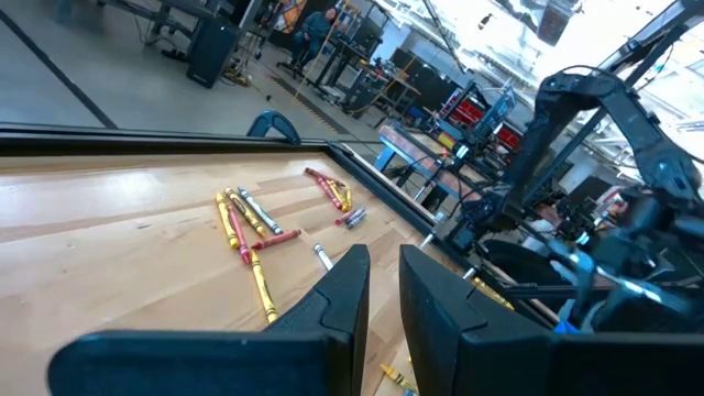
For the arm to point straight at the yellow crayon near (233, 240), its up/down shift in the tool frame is 113 mm down.
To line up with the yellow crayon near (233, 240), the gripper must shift left.
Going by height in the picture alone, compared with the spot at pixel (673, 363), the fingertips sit higher.
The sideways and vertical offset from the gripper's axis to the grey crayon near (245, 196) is 151 mm left and 95 mm down.
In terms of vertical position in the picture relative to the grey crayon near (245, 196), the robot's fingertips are further down.
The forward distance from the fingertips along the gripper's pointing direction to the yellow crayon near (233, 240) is 243 mm.
